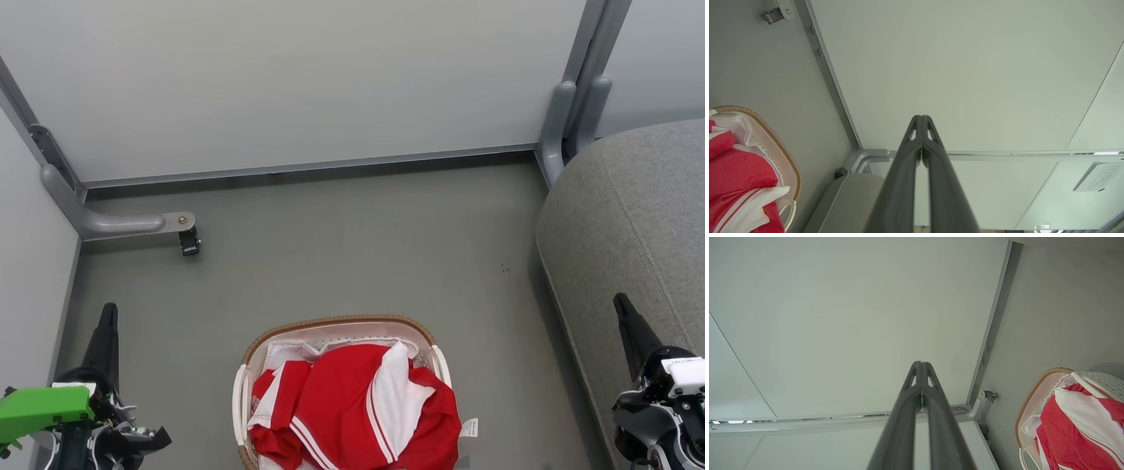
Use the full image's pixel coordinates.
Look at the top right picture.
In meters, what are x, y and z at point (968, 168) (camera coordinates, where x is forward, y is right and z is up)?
(0.957, 0.313, -0.350)

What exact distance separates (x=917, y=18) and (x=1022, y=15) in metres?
0.349

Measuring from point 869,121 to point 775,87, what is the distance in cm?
41.4

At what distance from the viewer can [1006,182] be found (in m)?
1.004

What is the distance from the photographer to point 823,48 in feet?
2.061

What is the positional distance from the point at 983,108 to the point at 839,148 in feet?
2.514

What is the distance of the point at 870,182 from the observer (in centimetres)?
68.3

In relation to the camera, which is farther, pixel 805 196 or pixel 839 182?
pixel 839 182

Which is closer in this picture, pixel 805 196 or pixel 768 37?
pixel 768 37

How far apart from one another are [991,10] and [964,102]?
14.27 inches

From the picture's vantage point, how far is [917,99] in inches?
28.87

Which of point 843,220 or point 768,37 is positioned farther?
point 843,220

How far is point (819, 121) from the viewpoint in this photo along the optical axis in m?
0.692

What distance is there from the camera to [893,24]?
564 mm

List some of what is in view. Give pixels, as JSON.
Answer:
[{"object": "clothing", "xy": [731, 174]}]

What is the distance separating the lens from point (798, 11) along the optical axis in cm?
57.4

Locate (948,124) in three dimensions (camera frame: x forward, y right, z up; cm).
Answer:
(80.2, 15.6, -6.7)

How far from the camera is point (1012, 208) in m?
1.191
